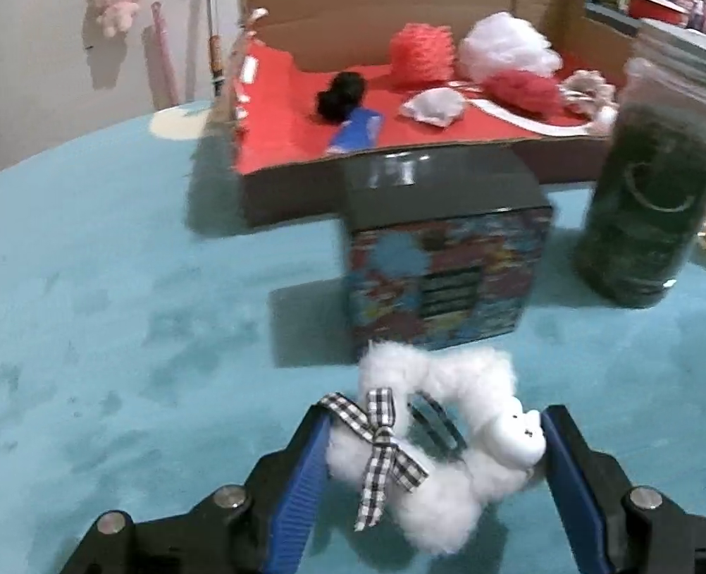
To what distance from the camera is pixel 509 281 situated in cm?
14.6

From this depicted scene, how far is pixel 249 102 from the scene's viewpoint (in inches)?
11.04

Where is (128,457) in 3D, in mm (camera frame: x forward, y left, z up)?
(141, 89, -62)

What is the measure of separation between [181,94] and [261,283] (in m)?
1.223

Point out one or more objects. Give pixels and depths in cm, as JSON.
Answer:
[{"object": "teal worktop", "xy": [84, 309], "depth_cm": 19.8}, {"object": "fluffy white scrunchie", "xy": [436, 472], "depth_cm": 9.4}]

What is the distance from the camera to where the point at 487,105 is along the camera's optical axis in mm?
328

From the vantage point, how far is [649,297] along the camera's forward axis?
0.168 metres

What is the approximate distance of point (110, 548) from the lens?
5.7 centimetres

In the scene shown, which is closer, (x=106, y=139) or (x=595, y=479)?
(x=595, y=479)

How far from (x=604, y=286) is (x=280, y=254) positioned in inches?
6.22

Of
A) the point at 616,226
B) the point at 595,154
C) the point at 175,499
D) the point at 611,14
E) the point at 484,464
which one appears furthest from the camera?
the point at 611,14

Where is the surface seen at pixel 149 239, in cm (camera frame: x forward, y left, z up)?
(23.3, 12.1, 2.8)

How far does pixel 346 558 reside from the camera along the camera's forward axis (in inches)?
4.45

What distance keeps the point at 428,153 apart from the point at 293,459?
0.109 meters

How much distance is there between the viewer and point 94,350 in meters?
0.178

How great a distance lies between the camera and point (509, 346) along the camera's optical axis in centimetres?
16.5

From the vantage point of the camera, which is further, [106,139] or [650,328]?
[106,139]

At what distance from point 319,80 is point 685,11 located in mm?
1117
